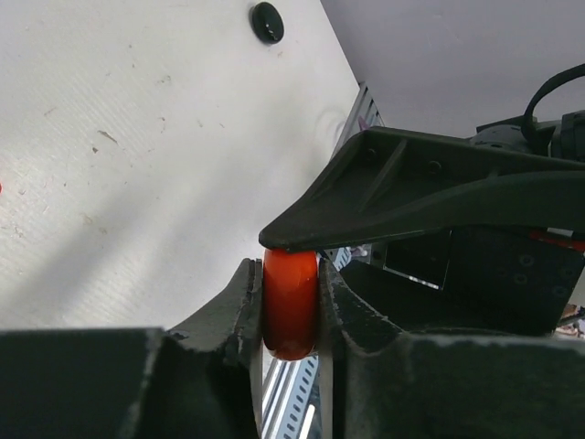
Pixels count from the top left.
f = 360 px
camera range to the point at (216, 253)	13.8 in.
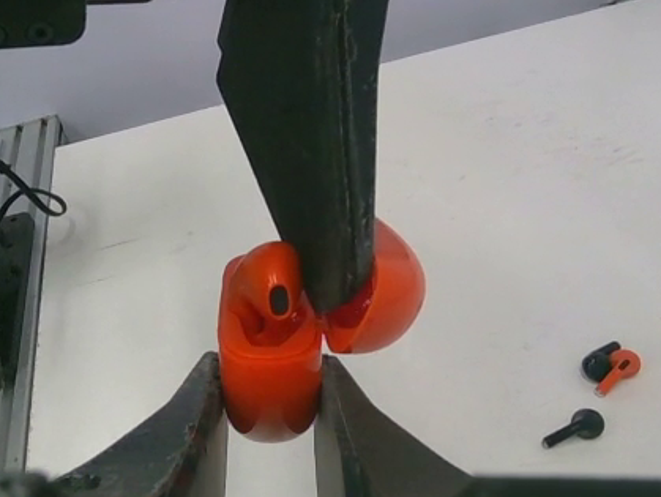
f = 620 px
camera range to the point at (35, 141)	26.2 in.
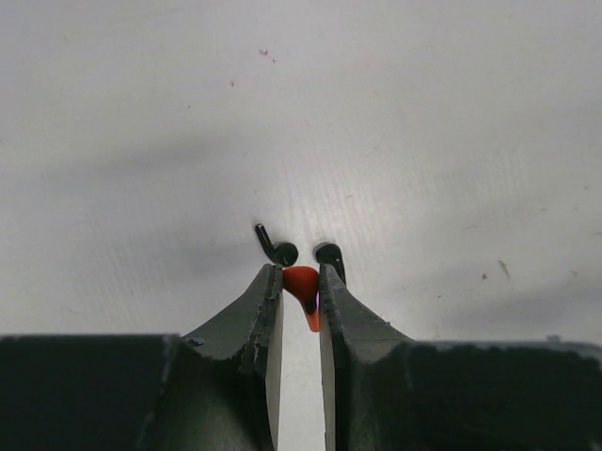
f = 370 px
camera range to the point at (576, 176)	10.3 in.
